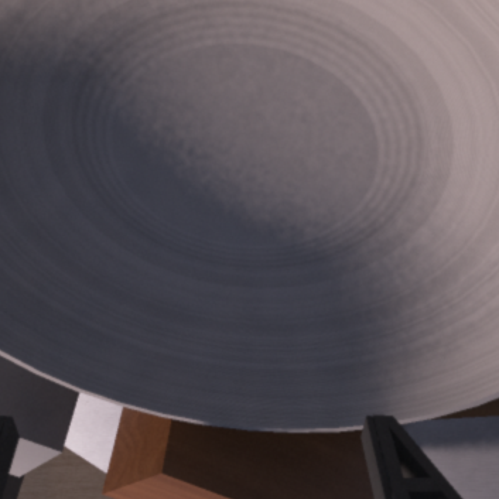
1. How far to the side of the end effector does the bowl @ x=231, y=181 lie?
1.1 cm right.
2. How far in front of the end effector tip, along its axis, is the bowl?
8.1 cm.
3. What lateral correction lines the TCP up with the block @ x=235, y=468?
1.4 cm right.
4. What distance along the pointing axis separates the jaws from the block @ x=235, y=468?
5.9 cm.
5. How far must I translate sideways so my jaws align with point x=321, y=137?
3.6 cm right.
